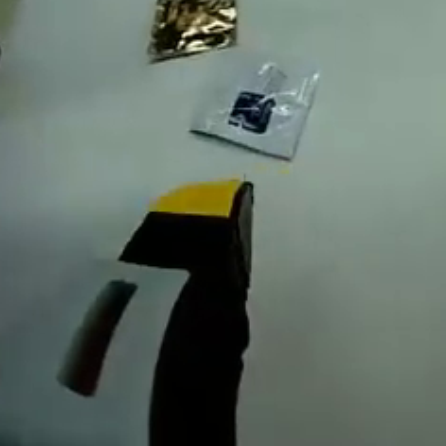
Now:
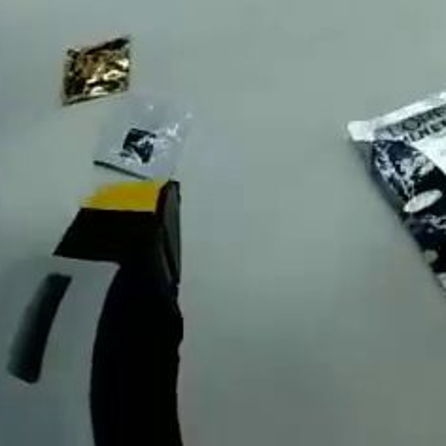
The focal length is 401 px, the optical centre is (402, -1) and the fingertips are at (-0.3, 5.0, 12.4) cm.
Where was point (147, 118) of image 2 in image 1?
[262, 80]
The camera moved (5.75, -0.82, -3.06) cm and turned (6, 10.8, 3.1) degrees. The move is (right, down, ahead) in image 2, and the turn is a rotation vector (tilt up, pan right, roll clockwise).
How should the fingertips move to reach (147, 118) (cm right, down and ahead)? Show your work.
In image 1: (262, 80)
Lens distortion: too large to triangulate
Depth ≈ 22.7 cm
Right of the camera ≈ -17.6 cm
Down from the camera ≈ 8.2 cm
Offset = (right, down, depth) − fingertips = (-17.6, 8.2, 22.7) − (-0.3, 5.0, 12.4) = (-17.3, 3.2, 10.3) cm
If I closed now, would that point be between the fingertips? no
